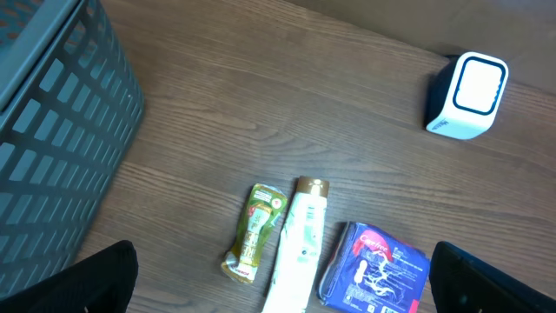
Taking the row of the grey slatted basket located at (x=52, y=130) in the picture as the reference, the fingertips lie below it.
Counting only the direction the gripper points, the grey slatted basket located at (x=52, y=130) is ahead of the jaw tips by 16cm.
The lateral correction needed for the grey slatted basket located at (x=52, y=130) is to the left.
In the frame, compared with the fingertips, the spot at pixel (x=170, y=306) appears lower.
